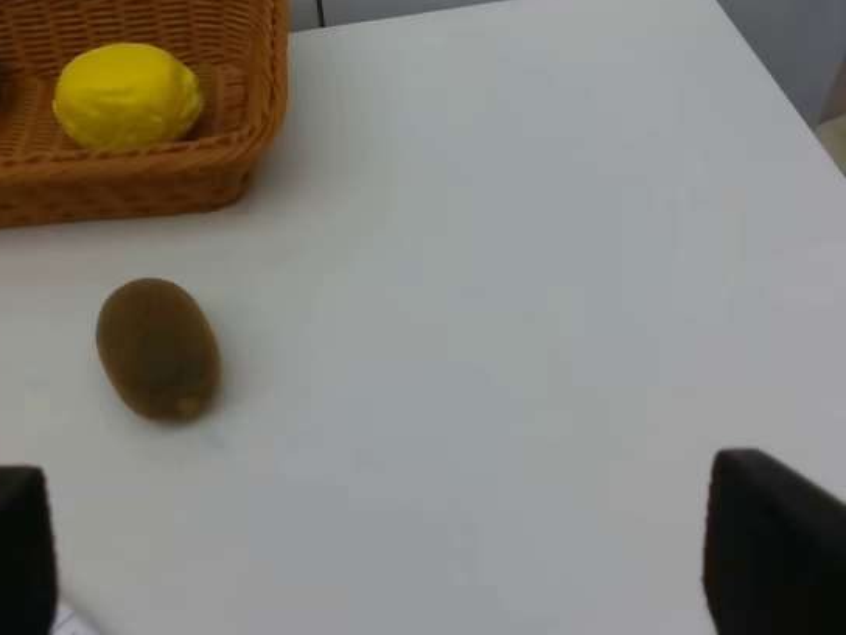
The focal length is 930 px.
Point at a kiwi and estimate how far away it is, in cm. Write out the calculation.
Position in the image: (157, 349)
Opposite edges: (126, 285), (193, 419)
Size in pixels = √((193 - 126)² + (419 - 285)²) = 150 px
Actual size ≈ 7.4 cm
Distance = focal length · actual size / size in pixels = 930 · 7.4 / 150 = 45.9 cm
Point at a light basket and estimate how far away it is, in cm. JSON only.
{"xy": [86, 182], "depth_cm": 50.3}
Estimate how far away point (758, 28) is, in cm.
75.7
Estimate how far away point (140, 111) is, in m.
0.549
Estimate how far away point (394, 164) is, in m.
0.580
